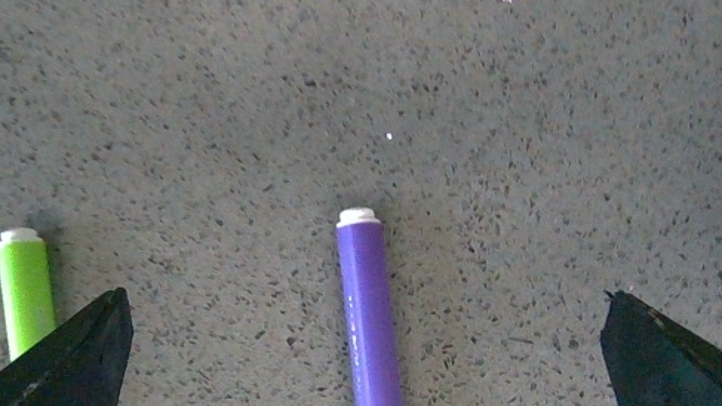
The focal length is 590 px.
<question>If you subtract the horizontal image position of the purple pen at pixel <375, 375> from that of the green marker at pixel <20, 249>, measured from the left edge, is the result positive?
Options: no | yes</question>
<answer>no</answer>
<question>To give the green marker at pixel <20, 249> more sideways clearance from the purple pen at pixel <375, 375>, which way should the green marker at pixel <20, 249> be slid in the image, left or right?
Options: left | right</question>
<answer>left</answer>
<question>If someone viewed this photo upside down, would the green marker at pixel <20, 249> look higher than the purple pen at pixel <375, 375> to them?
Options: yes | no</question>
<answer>no</answer>
